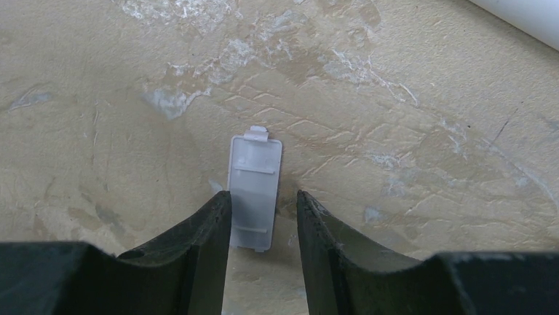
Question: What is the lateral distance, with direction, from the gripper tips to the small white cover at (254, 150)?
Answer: 0.004 m left.

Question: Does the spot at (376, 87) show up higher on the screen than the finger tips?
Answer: Yes.

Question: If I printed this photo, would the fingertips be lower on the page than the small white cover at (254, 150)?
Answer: Yes.

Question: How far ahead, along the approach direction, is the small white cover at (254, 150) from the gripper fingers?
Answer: 0.017 m.

